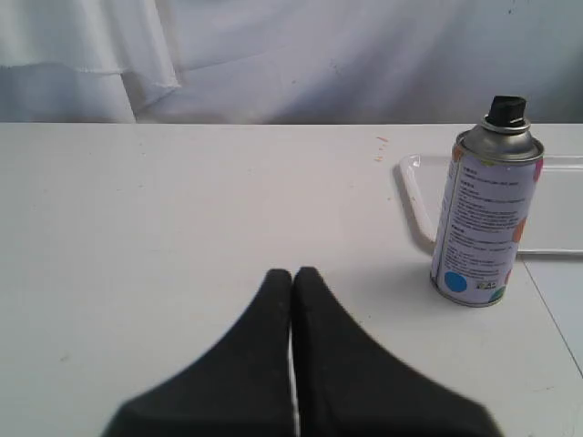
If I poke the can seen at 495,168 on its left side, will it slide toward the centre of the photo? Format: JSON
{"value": "no"}
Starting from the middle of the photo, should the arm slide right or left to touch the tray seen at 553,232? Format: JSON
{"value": "right"}
